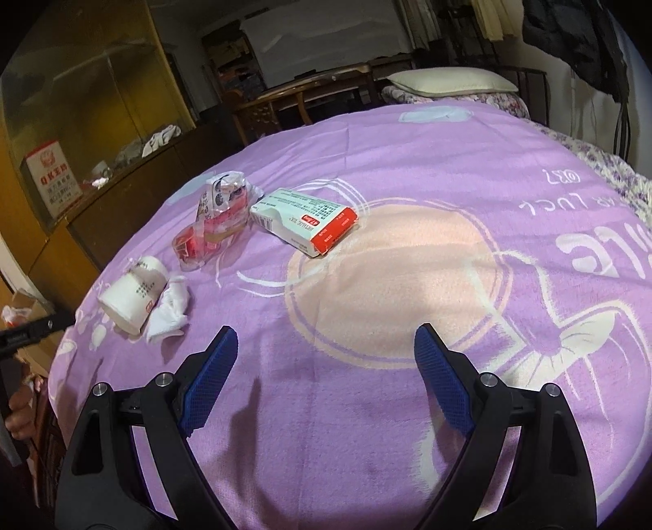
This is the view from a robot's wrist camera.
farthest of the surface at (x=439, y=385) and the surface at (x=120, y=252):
The surface at (x=120, y=252)
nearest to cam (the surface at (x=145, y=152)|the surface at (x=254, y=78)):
The surface at (x=145, y=152)
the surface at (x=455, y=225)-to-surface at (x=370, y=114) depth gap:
36.5 centimetres
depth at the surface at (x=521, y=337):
9.4 centimetres
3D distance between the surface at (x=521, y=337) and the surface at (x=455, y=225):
9.9 centimetres
